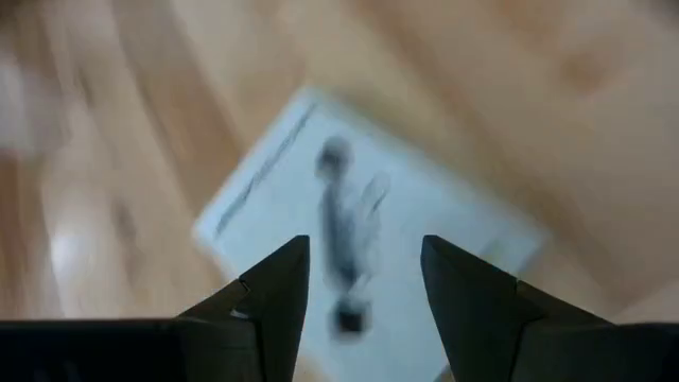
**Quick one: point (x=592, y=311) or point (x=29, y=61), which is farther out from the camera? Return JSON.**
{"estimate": "point (x=29, y=61)"}

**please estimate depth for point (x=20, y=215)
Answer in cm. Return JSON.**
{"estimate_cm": 22.2}

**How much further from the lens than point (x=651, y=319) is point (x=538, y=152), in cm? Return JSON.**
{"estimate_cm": 2.5}

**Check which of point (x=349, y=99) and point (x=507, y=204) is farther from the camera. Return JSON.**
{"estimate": "point (x=349, y=99)"}

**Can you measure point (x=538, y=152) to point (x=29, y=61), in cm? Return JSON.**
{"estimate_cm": 36.4}

